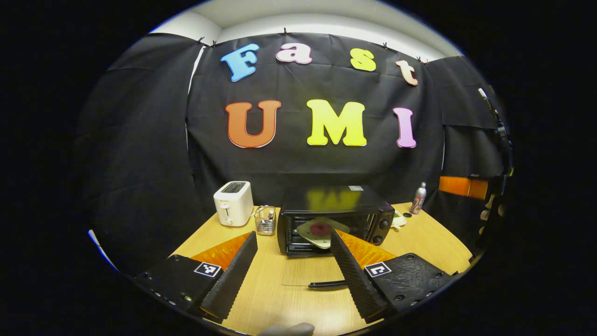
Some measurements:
<question>How far are pixel [356, 265] and the white toaster at pixel [233, 203] from each other?</question>
<answer>19.3 inches</answer>
<question>Check which of the black electric oven at pixel [336, 212] and pixel [191, 135] is farther from the camera.</question>
<answer>pixel [191, 135]</answer>
<question>Let me know the depth of the white toaster at pixel [233, 203].</question>
<answer>19.0 inches</answer>
<question>In the actual world, pixel [262, 147] is how far from the black electric oven at pixel [336, 212]?</question>
<answer>21.2 inches</answer>
